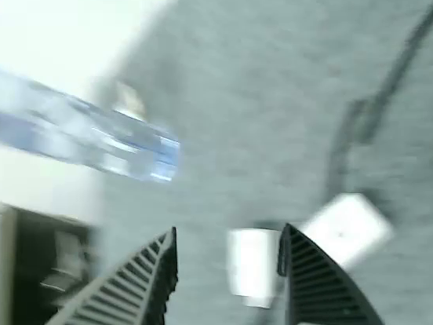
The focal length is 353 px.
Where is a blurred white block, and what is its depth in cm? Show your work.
Position in the image: (251, 266)
Edge pixels: (249, 306), (253, 228)
Apparent size = sqrt((253 - 249)^2 + (306 - 228)^2) = 78 px
Real size: about 6.3 cm
Distance from the camera = focal length * real size / apparent size = 353 * 6.3 / 78 = 28.5 cm
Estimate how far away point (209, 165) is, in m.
0.331
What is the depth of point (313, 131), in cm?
25.4
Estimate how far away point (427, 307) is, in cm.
18.8
